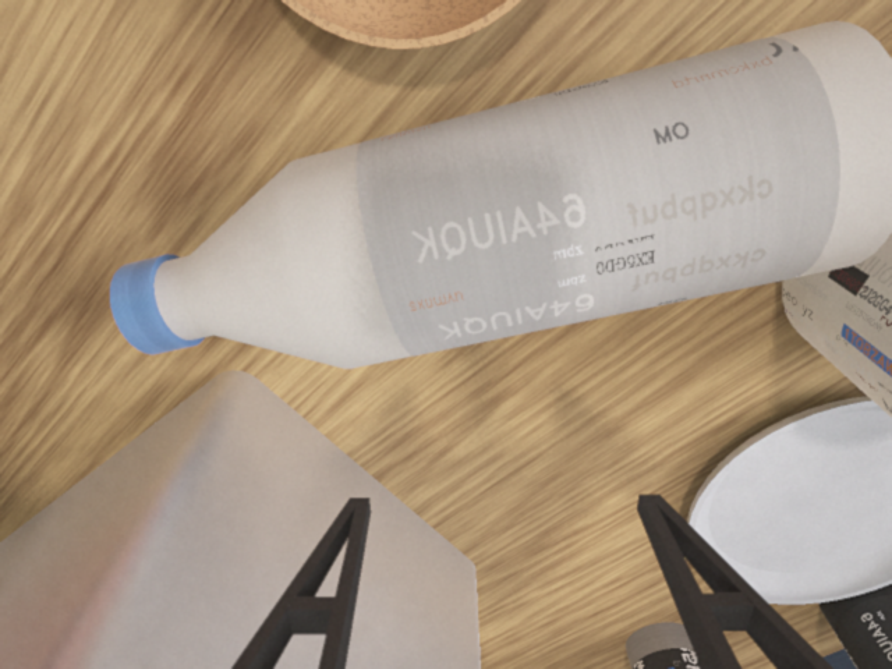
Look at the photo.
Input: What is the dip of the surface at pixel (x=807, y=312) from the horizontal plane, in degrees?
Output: 90°
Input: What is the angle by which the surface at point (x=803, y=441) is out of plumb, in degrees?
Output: 90°
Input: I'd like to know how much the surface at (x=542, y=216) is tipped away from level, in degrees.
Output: 20°
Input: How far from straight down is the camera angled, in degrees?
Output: 31°
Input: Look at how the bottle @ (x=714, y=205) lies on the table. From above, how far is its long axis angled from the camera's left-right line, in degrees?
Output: 14°
